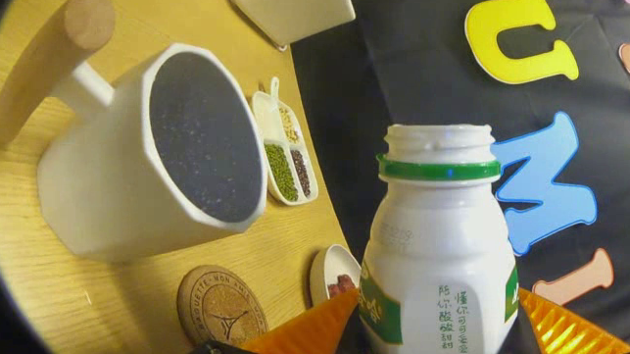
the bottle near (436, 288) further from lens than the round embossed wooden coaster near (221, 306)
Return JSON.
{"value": false}
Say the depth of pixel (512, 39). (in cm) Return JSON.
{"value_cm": 67.3}
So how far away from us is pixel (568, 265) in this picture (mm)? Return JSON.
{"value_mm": 625}
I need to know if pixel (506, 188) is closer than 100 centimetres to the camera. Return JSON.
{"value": true}
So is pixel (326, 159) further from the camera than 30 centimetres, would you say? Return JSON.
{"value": true}
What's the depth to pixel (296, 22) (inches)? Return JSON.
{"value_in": 19.0}
